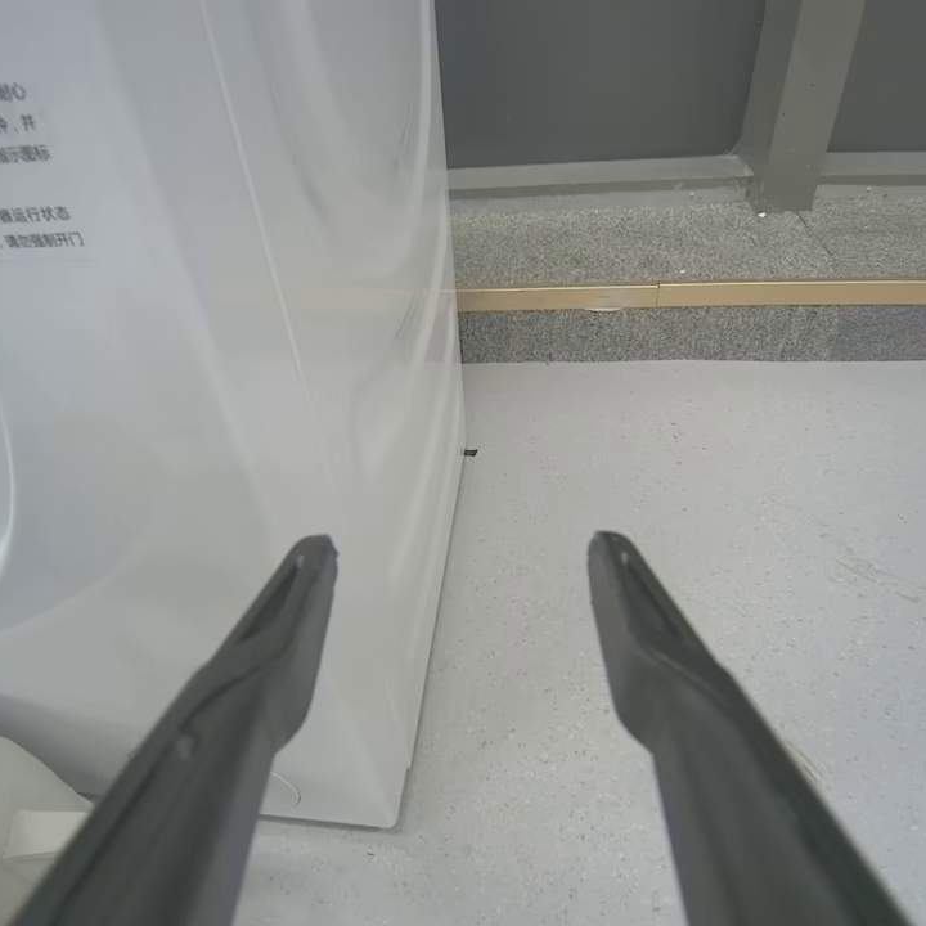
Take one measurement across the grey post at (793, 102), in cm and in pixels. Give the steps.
True span ≈ 12.6 cm
Opposite edges: (748, 94), (837, 110)
Apparent span = sqrt((837 - 748)^2 + (110 - 94)^2) = 90 px
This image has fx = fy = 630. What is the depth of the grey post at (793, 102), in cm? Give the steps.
Distance = focal length * true span / apparent span = 630 * 12.6 / 90 = 88.2 cm
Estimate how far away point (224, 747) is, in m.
0.070
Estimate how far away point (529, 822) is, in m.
0.452
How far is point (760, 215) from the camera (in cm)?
96.3
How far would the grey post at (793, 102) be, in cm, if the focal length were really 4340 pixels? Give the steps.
Distance = focal length * true span / apparent span = 4340 * 12.6 / 90 = 607.6 cm
